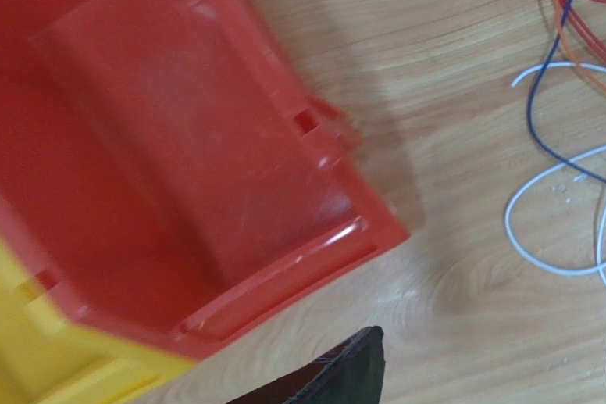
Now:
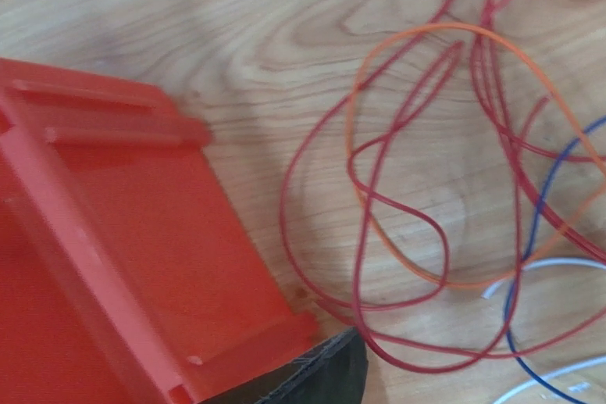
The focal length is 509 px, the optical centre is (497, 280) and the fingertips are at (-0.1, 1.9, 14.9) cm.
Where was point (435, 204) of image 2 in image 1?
[481, 20]
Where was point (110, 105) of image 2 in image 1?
out of view
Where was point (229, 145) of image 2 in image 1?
out of view
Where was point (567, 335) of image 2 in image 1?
[572, 133]
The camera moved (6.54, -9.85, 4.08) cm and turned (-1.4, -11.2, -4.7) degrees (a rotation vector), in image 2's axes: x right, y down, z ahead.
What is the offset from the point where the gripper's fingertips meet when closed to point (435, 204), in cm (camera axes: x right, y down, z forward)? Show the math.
In image 1: (481, 20)
Lens distortion: small
Without the rotation = (481, 20) rotated by (1.4, 11.2, 4.7) degrees = (604, 3)
Disparity in y = 3 - 204 = -201 px
Pixels from centre = 3 - 280 = -277 px
Depth = (focal length * move down - pixels from centre * move ahead) / disparity = (509 * (-9.85) - (-277) * 4.08) / (-201) = (-5013.65 - (-1130.16)) / (-201) = -3883.49 / (-201) = 19.3 cm
Right of the camera = (x - centre x) * depth / focal length = (435 - 497) * 19.3 / 509 = -2.4 cm
Down from the camera = (y - centre y) * depth / focal length = (204 - 280) * 19.3 / 509 = -2.9 cm
From the fingertips = (right, down, depth) - fingertips = (-2.4, -2.9, 19.3) - (-0.1, 1.9, 14.9) = (-2.3, -4.8, 4.4) cm
Between the fingers? no
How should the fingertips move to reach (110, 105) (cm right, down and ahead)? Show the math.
In image 1: out of view, so can't triangulate
Depth by eye ~ 16.5 cm
Right of the camera ~ -12.7 cm
Down from the camera ~ -5.7 cm
From the fingertips = (right, down, depth) - fingertips = (-12.7, -5.7, 16.5) - (-0.1, 1.9, 14.9) = (-12.6, -7.6, 1.6) cm
Between the fingers? no
